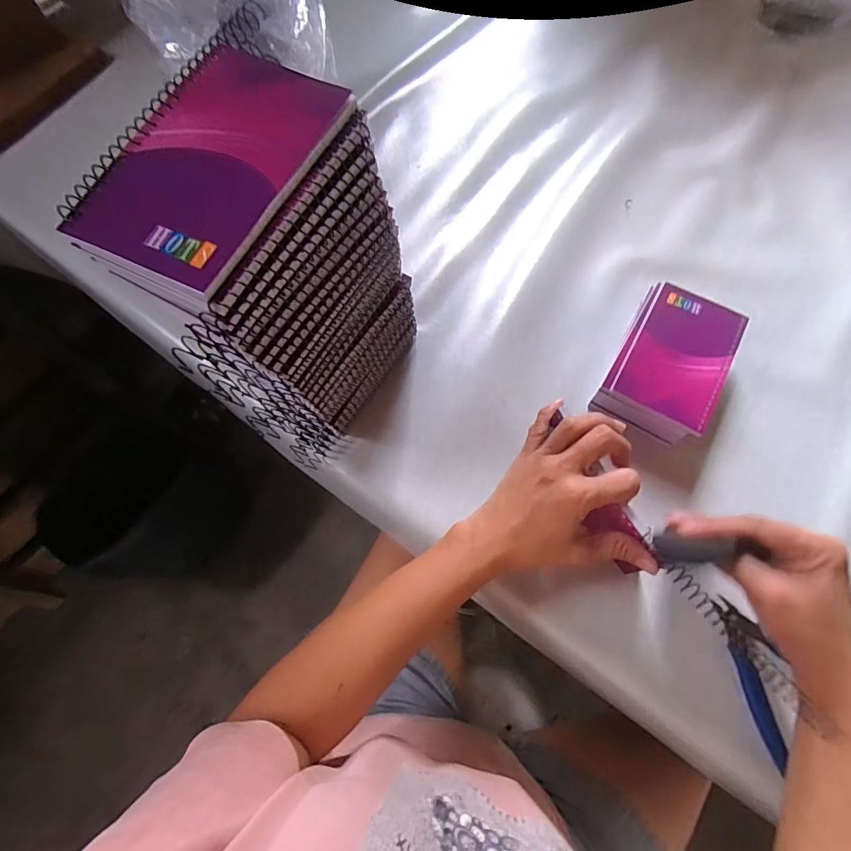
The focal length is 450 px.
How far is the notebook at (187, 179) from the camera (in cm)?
21.4
